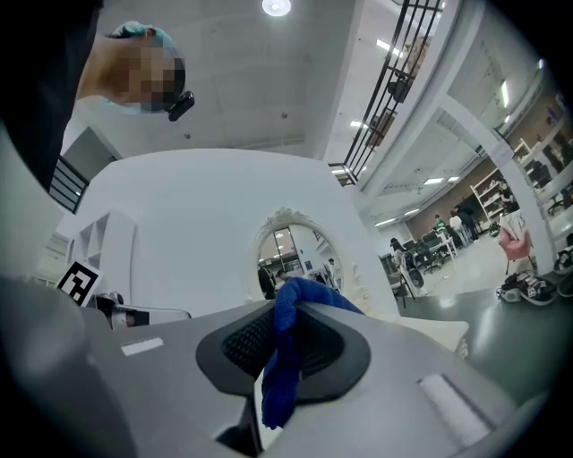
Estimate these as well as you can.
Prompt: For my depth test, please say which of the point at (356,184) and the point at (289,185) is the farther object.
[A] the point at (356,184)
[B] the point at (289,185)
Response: [A]

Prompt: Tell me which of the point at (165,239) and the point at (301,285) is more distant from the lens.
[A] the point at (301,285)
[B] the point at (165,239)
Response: [B]

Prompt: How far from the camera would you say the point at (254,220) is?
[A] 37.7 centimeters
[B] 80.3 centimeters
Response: [B]

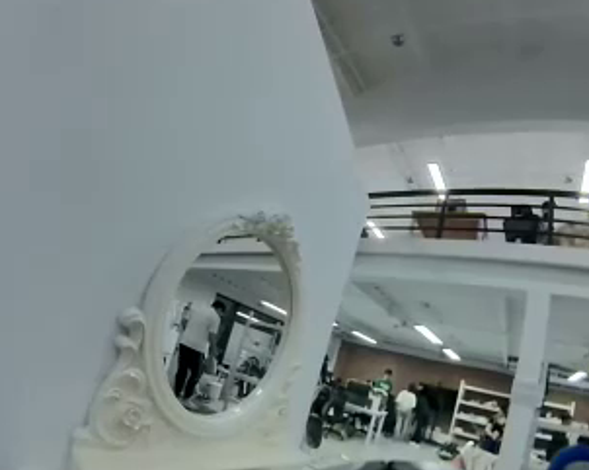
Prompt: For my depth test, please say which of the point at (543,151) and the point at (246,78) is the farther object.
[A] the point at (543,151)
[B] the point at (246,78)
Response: [A]

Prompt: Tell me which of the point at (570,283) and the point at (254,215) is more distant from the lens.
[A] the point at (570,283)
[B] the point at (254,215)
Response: [A]

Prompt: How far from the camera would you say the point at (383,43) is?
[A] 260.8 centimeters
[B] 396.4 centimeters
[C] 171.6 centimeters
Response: [B]

